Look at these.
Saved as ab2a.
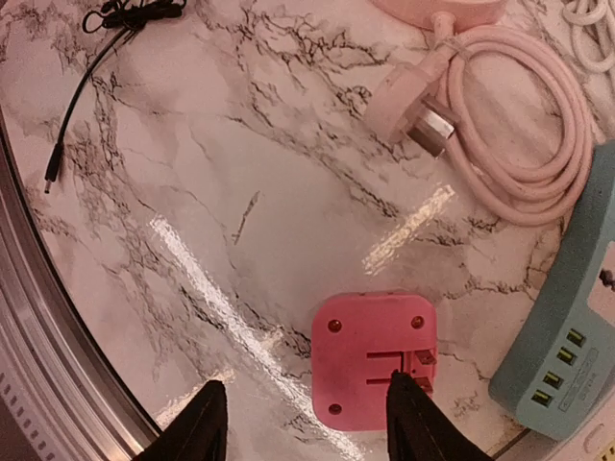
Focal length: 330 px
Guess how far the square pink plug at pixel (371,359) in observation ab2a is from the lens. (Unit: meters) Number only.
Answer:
0.132
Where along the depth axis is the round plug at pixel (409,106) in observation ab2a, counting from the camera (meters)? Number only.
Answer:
0.121
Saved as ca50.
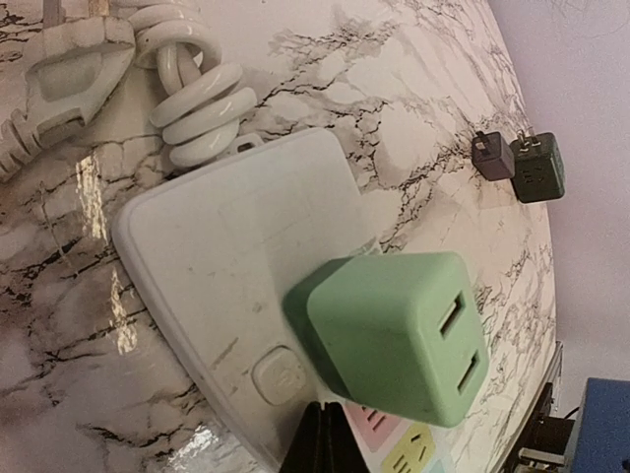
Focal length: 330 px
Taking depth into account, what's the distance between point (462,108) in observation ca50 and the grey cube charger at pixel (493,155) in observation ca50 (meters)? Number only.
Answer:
0.051
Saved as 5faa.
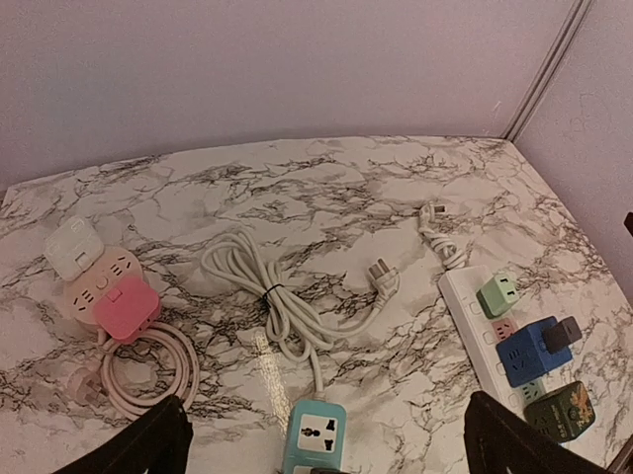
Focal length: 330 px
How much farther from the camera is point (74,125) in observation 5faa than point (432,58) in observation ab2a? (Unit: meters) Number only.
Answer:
0.263
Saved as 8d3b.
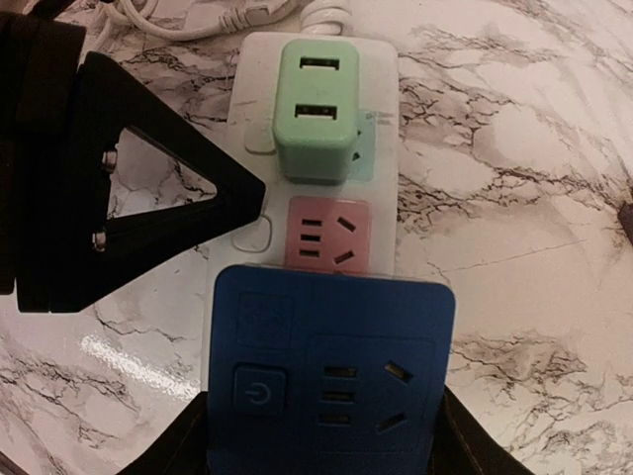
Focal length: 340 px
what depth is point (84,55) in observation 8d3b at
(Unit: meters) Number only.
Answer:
0.183
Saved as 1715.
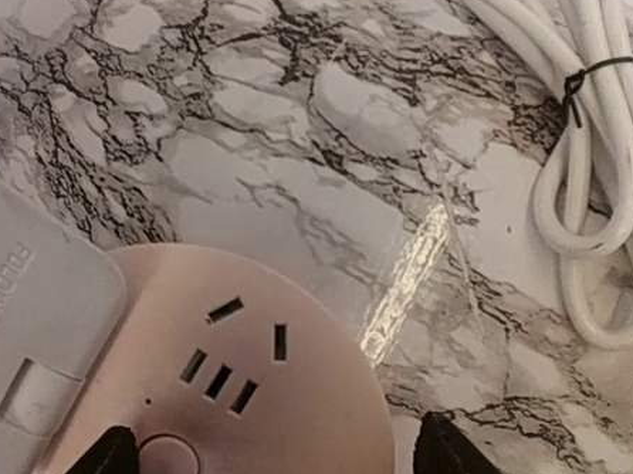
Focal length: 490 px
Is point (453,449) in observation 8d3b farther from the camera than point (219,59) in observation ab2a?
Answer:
no
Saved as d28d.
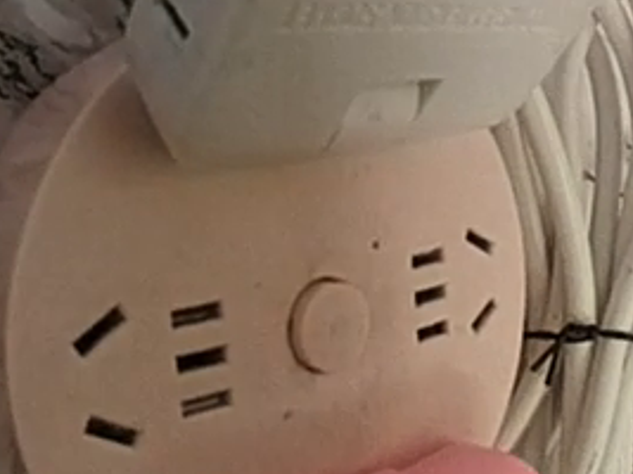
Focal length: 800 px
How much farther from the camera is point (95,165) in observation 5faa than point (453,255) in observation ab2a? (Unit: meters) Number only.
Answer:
0.313
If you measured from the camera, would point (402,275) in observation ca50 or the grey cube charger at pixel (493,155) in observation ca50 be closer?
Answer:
point (402,275) in observation ca50
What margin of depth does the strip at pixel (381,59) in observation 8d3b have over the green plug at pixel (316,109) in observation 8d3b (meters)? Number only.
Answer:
0.049
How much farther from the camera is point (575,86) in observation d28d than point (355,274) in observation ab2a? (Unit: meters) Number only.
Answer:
0.041
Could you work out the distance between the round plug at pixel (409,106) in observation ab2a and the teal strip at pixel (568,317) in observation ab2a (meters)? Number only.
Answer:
0.116
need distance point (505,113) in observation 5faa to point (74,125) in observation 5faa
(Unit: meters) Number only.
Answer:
0.909
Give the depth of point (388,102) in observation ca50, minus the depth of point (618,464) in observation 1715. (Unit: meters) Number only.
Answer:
0.059
